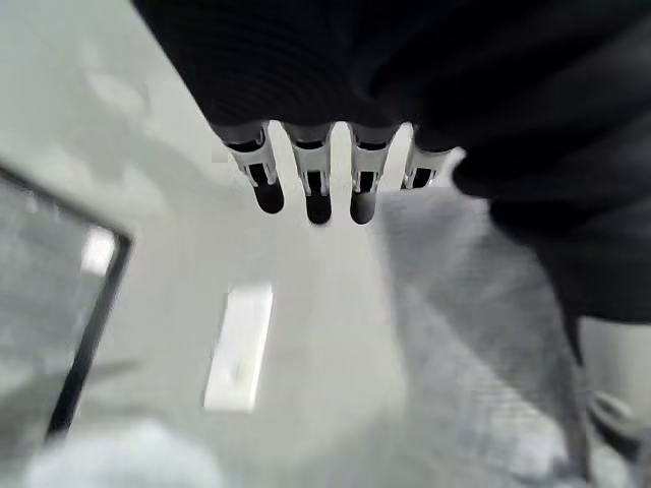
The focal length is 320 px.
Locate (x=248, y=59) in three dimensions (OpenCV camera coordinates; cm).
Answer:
(-2.0, -4.9, 7.7)

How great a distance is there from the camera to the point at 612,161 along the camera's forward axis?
0.085 metres

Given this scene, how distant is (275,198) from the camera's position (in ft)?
0.556

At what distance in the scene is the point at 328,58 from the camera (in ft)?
0.251

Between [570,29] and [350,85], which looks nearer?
[570,29]

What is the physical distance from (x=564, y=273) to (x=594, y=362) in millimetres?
56

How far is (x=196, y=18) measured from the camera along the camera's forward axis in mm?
69

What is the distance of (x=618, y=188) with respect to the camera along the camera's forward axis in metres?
0.092

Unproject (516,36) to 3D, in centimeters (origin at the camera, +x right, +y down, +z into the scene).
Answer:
(3.5, -4.4, 6.1)

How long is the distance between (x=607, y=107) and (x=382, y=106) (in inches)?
2.01

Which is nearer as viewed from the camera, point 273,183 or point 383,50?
point 383,50

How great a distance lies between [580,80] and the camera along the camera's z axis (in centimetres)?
6.7

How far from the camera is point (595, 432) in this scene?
171mm

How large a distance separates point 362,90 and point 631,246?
116mm

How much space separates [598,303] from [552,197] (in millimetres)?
86

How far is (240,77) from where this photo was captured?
8.2 cm

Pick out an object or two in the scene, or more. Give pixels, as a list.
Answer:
- small white plate (238, 345)
